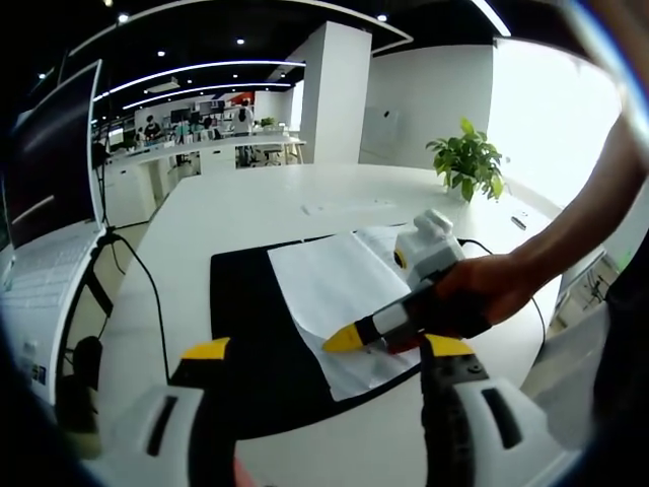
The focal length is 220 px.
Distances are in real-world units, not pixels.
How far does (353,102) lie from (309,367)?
3151 mm

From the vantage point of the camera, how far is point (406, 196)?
761 mm

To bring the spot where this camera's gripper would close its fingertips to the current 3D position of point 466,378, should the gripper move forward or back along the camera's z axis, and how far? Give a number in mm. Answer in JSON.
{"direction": "back", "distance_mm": 59}

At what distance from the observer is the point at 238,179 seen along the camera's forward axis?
0.805 meters

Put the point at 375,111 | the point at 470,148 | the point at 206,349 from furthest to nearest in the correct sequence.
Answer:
the point at 375,111
the point at 470,148
the point at 206,349

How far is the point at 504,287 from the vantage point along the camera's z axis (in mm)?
148

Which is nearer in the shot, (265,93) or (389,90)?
(389,90)

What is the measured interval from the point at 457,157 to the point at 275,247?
81.6 cm

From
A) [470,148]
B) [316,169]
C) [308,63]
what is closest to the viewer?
[470,148]

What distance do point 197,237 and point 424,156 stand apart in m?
2.978

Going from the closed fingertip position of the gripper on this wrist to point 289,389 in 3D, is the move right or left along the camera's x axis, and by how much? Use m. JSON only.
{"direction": "left", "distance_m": 0.043}

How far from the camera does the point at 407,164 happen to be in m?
2.890

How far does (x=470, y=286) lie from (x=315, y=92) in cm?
300.0

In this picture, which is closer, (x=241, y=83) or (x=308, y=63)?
(x=308, y=63)

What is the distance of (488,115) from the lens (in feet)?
5.323

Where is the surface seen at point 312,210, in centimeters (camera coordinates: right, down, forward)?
(-3.8, -8.9, 56.5)

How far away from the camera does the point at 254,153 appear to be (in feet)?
13.109

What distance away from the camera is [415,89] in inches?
92.52

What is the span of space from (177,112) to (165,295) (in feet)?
18.642

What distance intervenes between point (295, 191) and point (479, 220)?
26.94 inches

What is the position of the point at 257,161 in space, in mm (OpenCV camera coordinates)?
(-1475, -1725, 4106)

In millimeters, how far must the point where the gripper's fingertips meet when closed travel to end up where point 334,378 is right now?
122

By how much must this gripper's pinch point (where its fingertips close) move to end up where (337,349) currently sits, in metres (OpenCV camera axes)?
(0.008, 0.059, 0.101)

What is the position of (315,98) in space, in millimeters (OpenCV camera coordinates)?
(-150, -1920, 2368)

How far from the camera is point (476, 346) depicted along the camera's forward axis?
0.229m

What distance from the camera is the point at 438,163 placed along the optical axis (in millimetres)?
846

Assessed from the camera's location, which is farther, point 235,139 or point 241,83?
point 241,83
